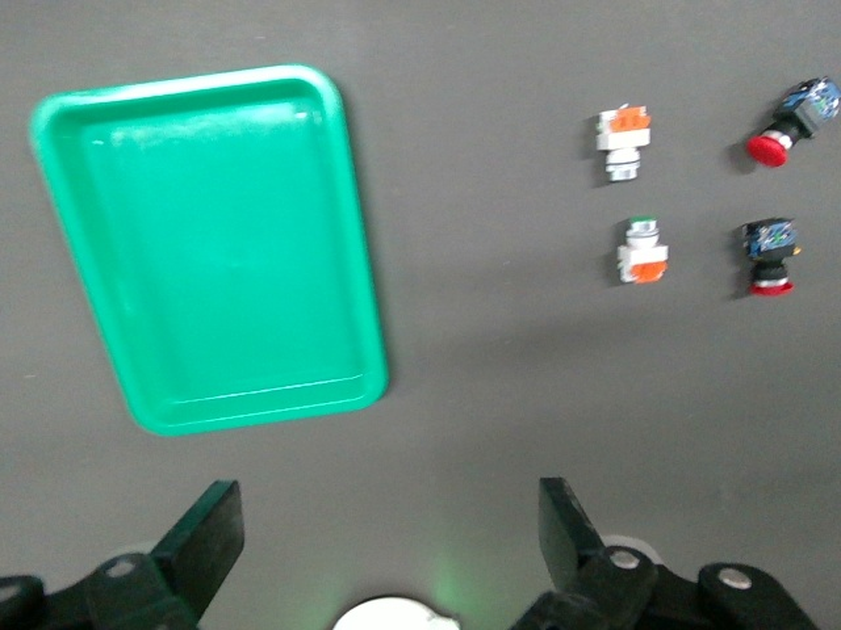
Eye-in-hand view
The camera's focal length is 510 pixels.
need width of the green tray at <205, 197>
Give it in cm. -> 26.5 centimetres
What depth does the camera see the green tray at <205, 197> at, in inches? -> 18.9 inches
